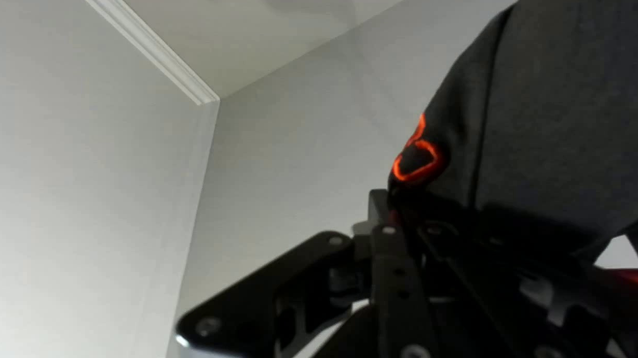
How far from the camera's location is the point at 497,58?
13.6 centimetres

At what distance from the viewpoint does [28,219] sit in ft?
2.584

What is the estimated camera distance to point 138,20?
3.970 feet

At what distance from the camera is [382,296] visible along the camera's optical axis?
3.45 inches

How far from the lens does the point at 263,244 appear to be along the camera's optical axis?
92.7 cm

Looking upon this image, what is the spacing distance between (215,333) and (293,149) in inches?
39.36

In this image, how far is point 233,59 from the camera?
52.99 inches

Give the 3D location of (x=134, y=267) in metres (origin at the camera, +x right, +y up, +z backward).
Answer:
(-0.456, -0.219, -0.944)

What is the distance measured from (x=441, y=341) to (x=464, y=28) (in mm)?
1068

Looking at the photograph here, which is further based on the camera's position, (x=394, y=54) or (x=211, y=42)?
(x=211, y=42)

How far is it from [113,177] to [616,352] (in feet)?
3.534

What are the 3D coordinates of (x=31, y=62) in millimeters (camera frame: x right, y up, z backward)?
(-680, 276, -912)

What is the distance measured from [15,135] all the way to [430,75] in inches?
37.61

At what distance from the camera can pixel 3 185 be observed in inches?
30.38

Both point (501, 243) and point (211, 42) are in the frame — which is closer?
point (501, 243)

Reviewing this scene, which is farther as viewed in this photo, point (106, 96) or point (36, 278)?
point (106, 96)

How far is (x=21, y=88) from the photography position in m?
0.871

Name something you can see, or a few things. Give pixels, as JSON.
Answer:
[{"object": "dark cap", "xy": [555, 118]}]
